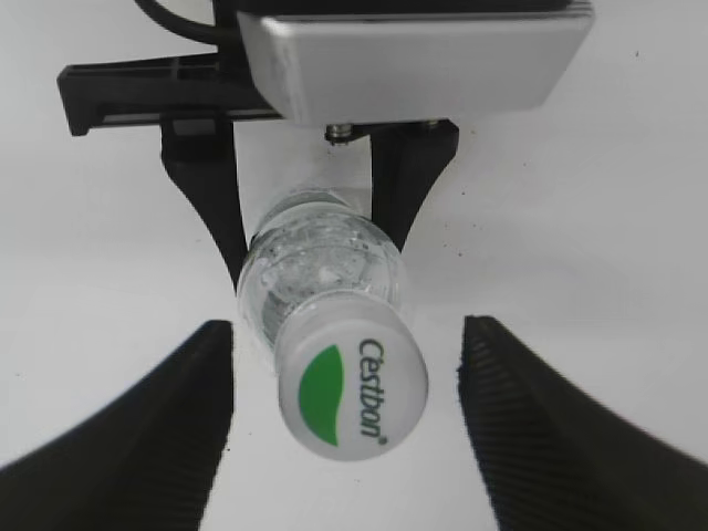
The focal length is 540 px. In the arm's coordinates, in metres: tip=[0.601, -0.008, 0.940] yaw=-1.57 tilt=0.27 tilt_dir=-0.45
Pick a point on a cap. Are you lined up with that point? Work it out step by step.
Cap: at (352, 383)
Spot straight below the gripper: (351, 359)
Offset right in the image ≈ -0.001 m
Offset up in the image ≈ -0.001 m
Image right, in the arm's axes = (cos(yaw), sin(yaw)) = (cos(-1.57), sin(-1.57)) = (0.001, -1.000)
Image up, in the arm's axes = (-sin(yaw), cos(yaw)) = (1.000, 0.001)
Move = offset right * image right + offset up * image up = -0.001 * (0.001, -1.000) + (-0.001) * (1.000, 0.001) = (-0.001, 0.001) m
Goal = tip + move = (0.601, -0.008) + (-0.001, 0.001) = (0.600, -0.007) m
Length of the move = sqrt((-0.001)^2 + 0.001^2) = 0.001 m
Lined up (within 0.02 m)? 0.001 < 0.02, so yes
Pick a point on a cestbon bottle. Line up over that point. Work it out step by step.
Cestbon bottle: at (322, 267)
Spot straight below the gripper: (351, 359)
Offset right in the image ≈ -0.003 m
Offset up in the image ≈ 0.012 m
Image right, in the arm's axes = (cos(yaw), sin(yaw)) = (cos(-1.57), sin(-1.57)) = (0.001, -1.000)
Image up, in the arm's axes = (-sin(yaw), cos(yaw)) = (1.000, 0.001)
Move = offset right * image right + offset up * image up = -0.003 * (0.001, -1.000) + 0.012 * (1.000, 0.001) = (0.012, 0.003) m
Goal = tip + move = (0.601, -0.008) + (0.012, 0.003) = (0.613, -0.005) m
Length of the move = sqrt(0.012^2 + 0.003^2) = 0.012 m
Lined up to begin with (within 0.02 m)? 0.012 < 0.02, so yes
